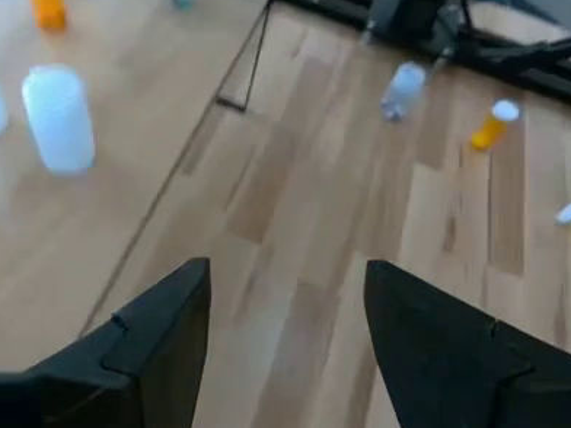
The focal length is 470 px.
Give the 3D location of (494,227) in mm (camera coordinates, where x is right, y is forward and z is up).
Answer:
(227, 531, -15)

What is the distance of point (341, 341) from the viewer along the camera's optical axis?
426 millimetres

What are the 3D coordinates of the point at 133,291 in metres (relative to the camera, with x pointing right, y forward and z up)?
(-0.134, 0.406, -0.068)

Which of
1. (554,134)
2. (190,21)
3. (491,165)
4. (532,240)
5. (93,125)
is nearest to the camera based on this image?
(93,125)

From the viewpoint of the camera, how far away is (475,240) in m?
0.515

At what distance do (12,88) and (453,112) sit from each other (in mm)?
508

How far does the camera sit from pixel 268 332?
1.361 feet

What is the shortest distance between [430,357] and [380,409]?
0.358 m

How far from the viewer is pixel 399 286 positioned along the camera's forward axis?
9.2 centimetres

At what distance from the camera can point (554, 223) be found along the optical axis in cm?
55.3

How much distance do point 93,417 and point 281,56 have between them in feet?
1.986

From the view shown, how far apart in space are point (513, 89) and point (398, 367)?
679mm

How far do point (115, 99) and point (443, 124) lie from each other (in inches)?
16.65

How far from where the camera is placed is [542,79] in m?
0.664

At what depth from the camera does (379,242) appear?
48.9cm

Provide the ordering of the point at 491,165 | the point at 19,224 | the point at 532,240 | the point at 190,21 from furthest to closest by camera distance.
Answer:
1. the point at 491,165
2. the point at 532,240
3. the point at 190,21
4. the point at 19,224

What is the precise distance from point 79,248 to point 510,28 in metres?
0.710

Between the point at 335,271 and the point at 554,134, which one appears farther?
the point at 554,134

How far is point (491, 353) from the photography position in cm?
6.7

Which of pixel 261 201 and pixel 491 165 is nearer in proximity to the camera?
pixel 261 201

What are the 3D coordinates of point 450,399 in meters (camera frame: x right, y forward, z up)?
(0.025, 0.073, -0.028)

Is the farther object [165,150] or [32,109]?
[165,150]

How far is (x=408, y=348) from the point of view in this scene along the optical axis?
8.6cm
